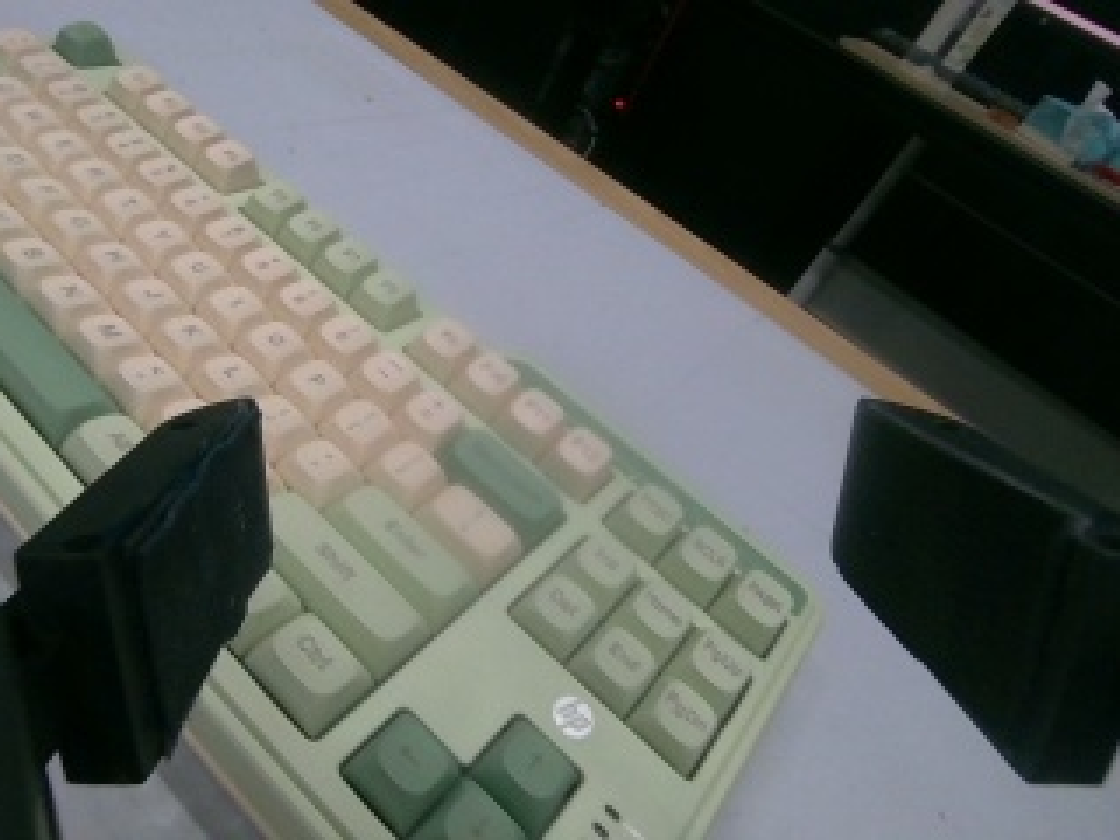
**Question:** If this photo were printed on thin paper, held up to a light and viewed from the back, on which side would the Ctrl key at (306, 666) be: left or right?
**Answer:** right

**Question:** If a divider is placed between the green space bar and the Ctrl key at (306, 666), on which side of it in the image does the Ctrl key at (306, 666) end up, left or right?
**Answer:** right

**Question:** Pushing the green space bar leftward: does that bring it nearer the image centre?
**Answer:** no

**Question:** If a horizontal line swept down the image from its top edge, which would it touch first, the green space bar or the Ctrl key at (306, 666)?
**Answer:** the green space bar

